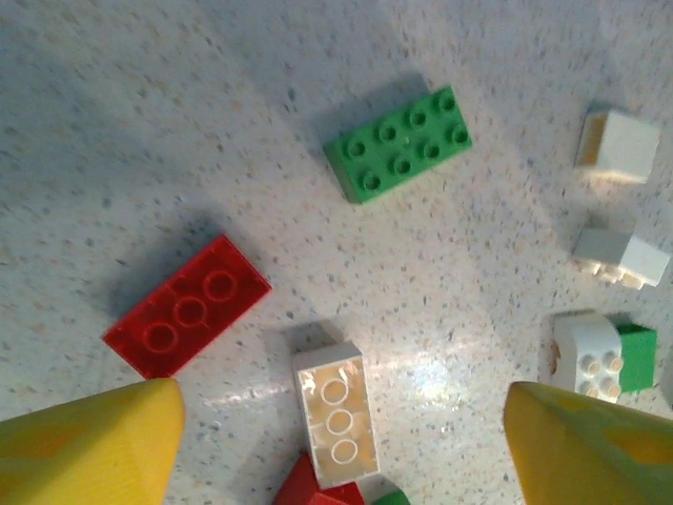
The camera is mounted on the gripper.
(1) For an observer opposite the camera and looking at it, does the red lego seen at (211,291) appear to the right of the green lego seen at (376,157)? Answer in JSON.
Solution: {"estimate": "yes"}
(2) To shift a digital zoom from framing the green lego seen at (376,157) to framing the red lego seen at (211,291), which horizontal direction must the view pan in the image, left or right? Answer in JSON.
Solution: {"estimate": "left"}
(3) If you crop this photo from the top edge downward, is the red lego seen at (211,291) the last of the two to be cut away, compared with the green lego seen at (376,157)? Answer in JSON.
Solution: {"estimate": "yes"}
